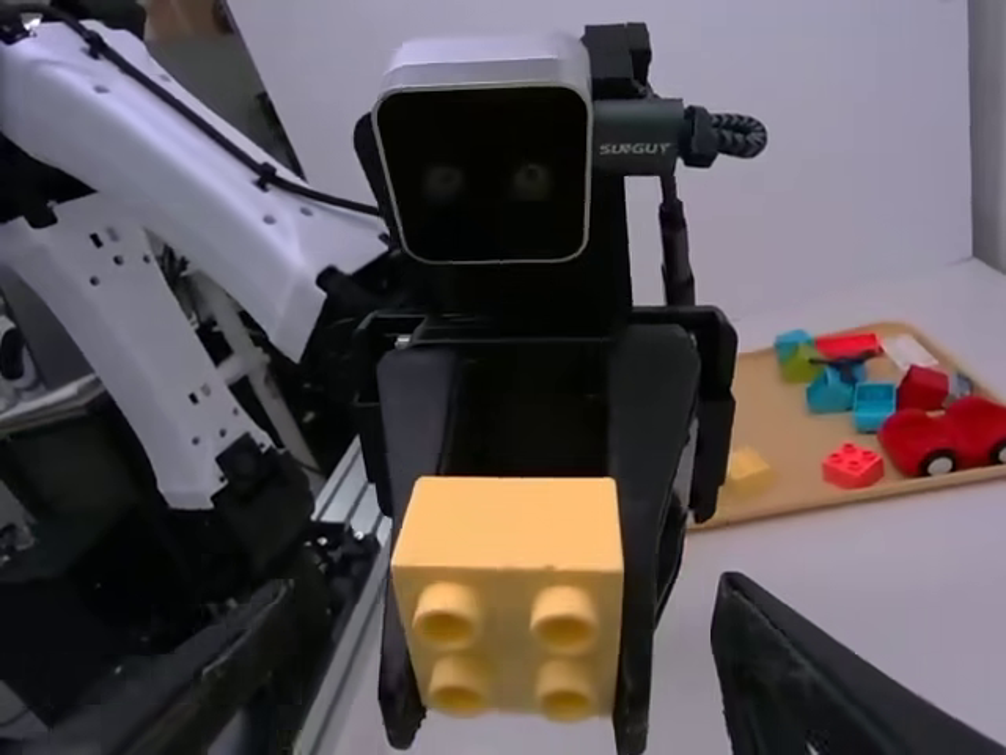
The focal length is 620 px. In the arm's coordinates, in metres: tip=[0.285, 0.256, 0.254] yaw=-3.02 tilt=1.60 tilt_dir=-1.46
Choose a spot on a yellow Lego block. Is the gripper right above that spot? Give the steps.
Yellow Lego block: at (508, 567)
Going straight down, the gripper lands at: (509, 610)
Gap right in the image ≈ 0.004 m
Gap up in the image ≈ -0.007 m (measured in the arm's xy plane; from this camera angle, the point appears above the landing spot)
Image right, in the arm's axes = (cos(yaw), sin(yaw)) = (cos(-3.02), sin(-3.02)) = (-0.993, -0.121)
Image up, in the arm's axes = (-sin(yaw), cos(yaw)) = (0.121, -0.993)
Move = gap right · image right + gap up · image up = 0.004 · (-0.993, -0.121) + (-0.007) · (0.121, -0.993) = (-0.005, 0.006) m
Goal = tip + move = (0.285, 0.256) + (-0.005, 0.006) = (0.280, 0.262) m
Length of the move = √((-0.005)² + 0.006²) = 0.008 m
Lined up (within 0.02 m)? 0.008 < 0.02, so yes
